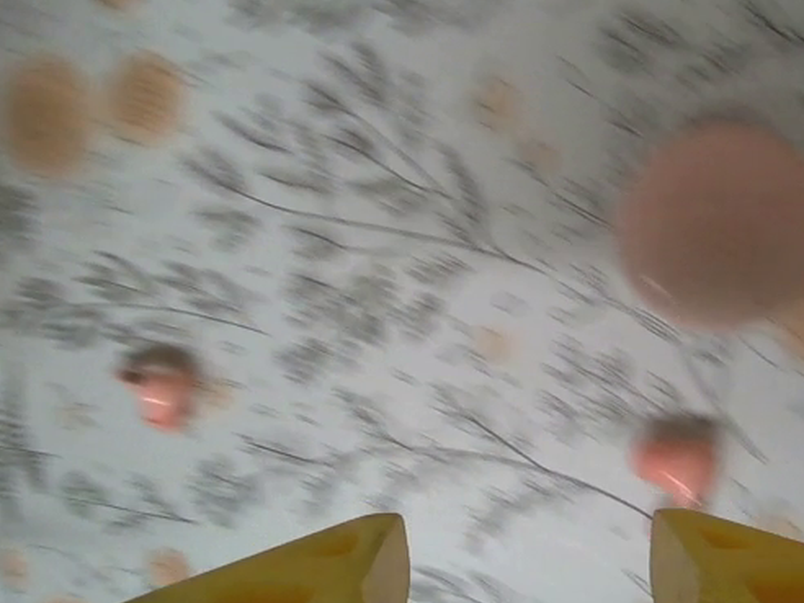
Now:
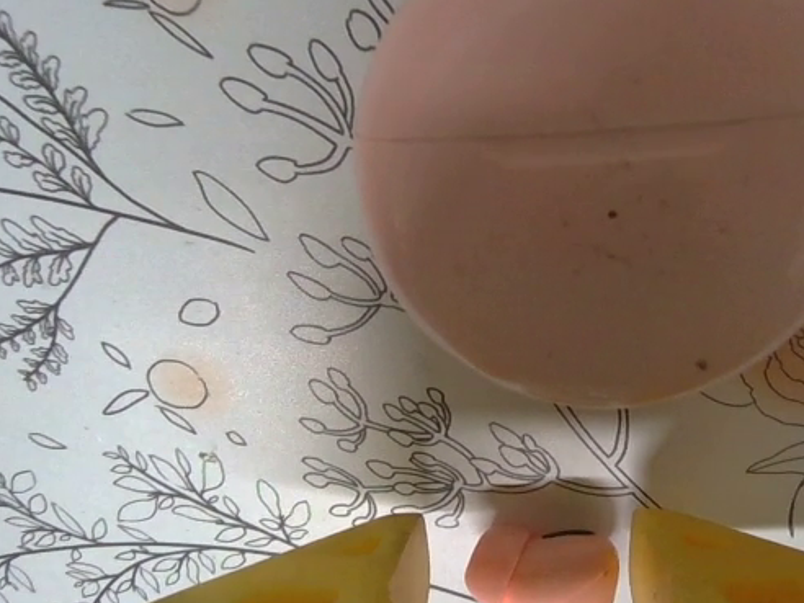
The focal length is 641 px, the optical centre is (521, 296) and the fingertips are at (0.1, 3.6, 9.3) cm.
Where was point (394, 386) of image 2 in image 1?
[598, 348]
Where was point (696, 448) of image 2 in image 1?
[756, 390]
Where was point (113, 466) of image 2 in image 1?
[435, 394]
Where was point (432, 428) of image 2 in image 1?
[614, 374]
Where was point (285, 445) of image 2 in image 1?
[533, 383]
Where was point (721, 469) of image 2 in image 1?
[769, 406]
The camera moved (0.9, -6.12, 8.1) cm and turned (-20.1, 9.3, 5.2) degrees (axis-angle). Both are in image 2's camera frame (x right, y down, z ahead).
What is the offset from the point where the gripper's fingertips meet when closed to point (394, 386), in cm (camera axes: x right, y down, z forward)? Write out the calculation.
Match in image 1: (598, 348)
Lens distortion: small
With the camera's turn undone = (598, 348) rotated by (20.1, -9.3, -5.2) degrees = (487, 116)
Parallax in y = 116 - 386 = -270 px
Pixels from centre = 116 - 296 = -180 px
Depth = (focal length × move down - pixels from centre × move ahead) / parallax = (641 × (-6.12) - (-180) × 8.1) / (-270) = (-3922.92 - (-1458)) / (-270) = -2464.92 / (-270) = 9.1 cm
Right of the camera = (x - centre x) × depth / focal length = (394 - 521) × 9.1 / 641 = -1.8 cm
Down from the camera = (y - centre y) × depth / focal length = (386 - 296) × 9.1 / 641 = 1.3 cm
Offset = (right, down, depth) - fingertips = (-1.8, 1.3, 9.1) - (0.1, 3.6, 9.3) = (-1.9, -2.3, -0.2) cm
Between the fingers? no
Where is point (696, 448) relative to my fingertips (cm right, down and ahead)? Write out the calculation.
Match in image 1: (756, 390)
Lens distortion: small
With the camera's turn undone = (756, 390) rotated by (20.1, -9.3, -5.2) degrees = (643, 147)
Parallax in y = 147 - 448 = -301 px
Pixels from centre = 147 - 296 = -149 px
Depth = (focal length × move down - pixels from centre × move ahead) / parallax = (641 × (-6.12) - (-149) × 8.1) / (-301) = (-3922.92 - (-1206.9)) / (-301) = -2716.02 / (-301) = 9.0 cm
Right of the camera = (x - centre x) × depth / focal length = (696 - 521) × 9.0 / 641 = 2.5 cm
Down from the camera = (y - centre y) × depth / focal length = (448 - 296) × 9.0 / 641 = 2.1 cm
Offset = (right, down, depth) - fingertips = (2.5, 2.1, 9.0) - (0.1, 3.6, 9.3) = (2.4, -1.5, -0.3) cm
Between the fingers? maybe
